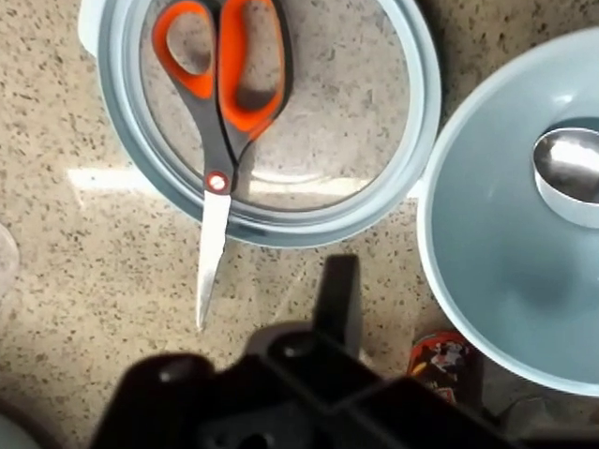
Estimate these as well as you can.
Let me know the depth of the bowl at 494,186. Give it in inches. ~13.5 inches
Identify whichever of the round lid at 421,101 and the spot at 168,280 lies farther from the camera. the spot at 168,280
Can you measure the bowl at 494,186 to the round lid at 421,101 (inches)? ~2.3 inches
Depth estimate for the spot at 539,37, please. Give it in inches. ~13.1 inches
the spot at 59,416 vs the spot at 237,231, which is further away the spot at 59,416
In this image, which is closer: the spot at 305,426 or the spot at 593,245? the spot at 305,426
How far does the spot at 481,175 lie from the point of view of this shot (inches)? ~13.0 inches
